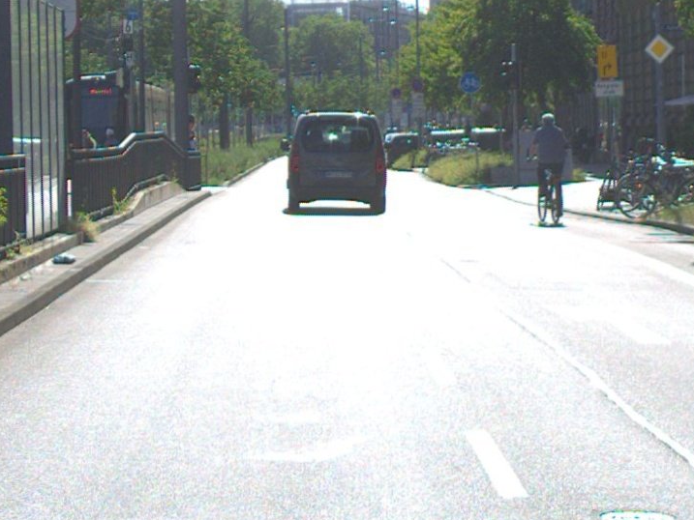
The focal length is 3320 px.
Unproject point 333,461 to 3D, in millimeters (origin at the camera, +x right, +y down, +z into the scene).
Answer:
(-63, 915, 15176)

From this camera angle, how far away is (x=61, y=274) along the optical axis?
3033cm

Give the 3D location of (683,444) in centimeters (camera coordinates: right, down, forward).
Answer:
(165, 90, 1632)

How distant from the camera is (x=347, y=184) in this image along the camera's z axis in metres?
59.3

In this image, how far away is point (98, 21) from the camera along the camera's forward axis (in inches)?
1683

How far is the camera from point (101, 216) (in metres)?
40.0

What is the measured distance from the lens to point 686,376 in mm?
20292

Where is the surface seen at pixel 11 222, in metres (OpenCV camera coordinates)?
(-2.91, -0.32, 28.66)

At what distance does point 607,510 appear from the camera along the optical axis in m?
13.4

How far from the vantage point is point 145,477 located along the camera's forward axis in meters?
14.4

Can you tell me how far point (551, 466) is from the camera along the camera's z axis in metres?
15.2

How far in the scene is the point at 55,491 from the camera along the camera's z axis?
1391cm
